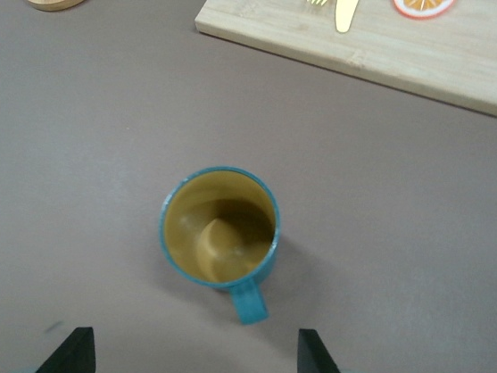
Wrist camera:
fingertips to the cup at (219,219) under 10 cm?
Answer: no
